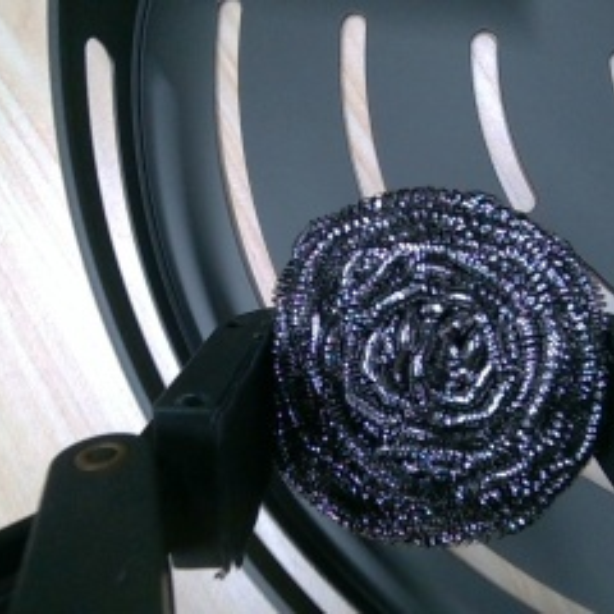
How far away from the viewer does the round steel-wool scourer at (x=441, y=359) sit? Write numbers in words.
three inches

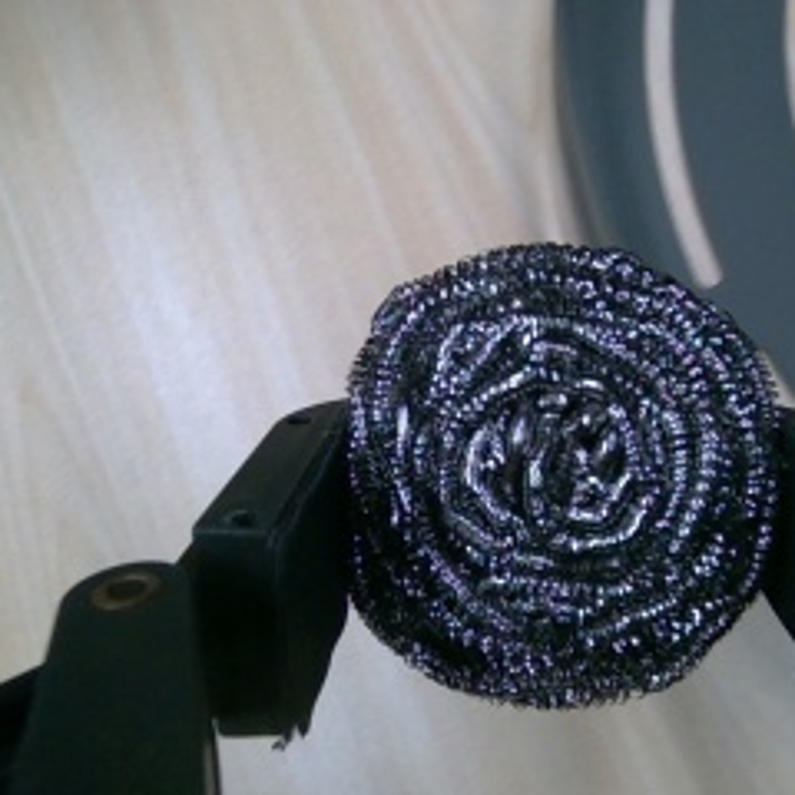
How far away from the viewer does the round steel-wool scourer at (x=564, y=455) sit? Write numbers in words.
three inches

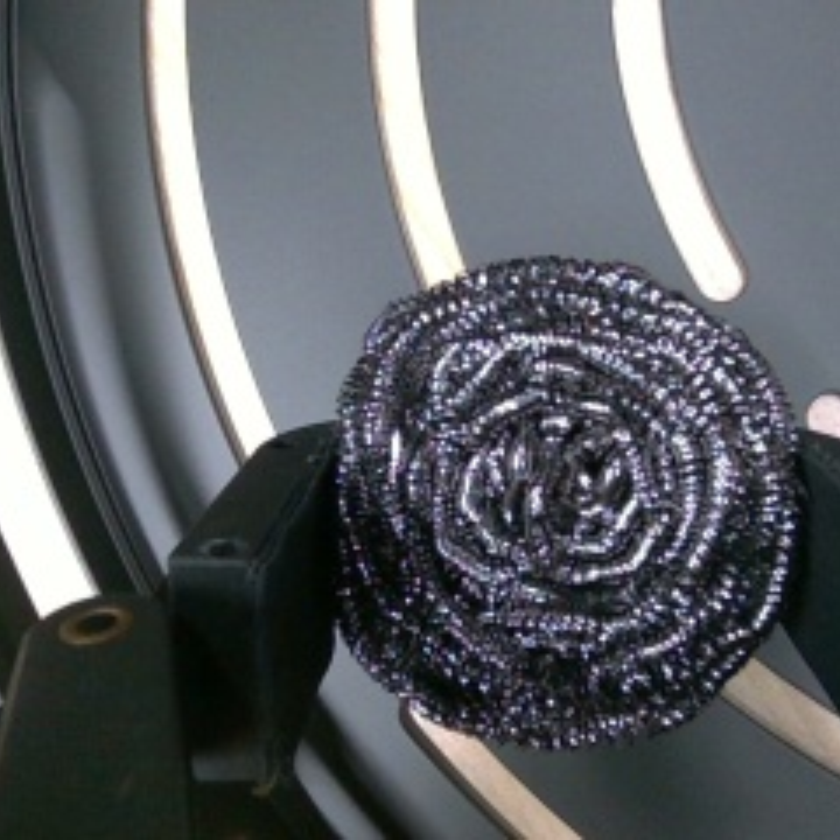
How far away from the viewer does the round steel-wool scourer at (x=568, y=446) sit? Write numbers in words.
three inches

